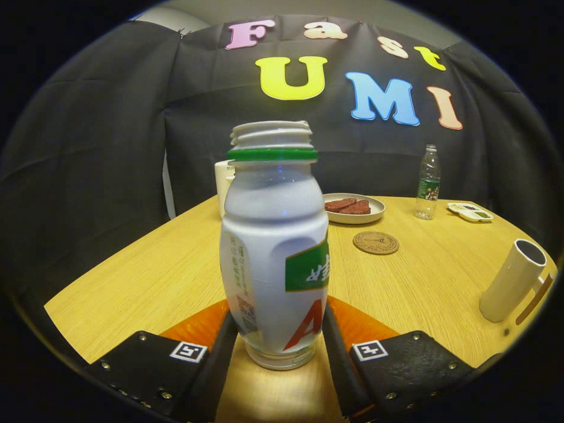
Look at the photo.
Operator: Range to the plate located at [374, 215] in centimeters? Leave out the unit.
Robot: 42.4
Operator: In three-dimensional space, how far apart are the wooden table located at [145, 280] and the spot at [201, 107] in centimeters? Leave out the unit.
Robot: 85.5
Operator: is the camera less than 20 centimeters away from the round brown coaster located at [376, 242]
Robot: no
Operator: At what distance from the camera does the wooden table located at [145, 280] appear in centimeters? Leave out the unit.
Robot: 22.0
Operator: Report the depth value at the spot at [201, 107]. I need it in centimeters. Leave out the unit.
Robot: 72.0
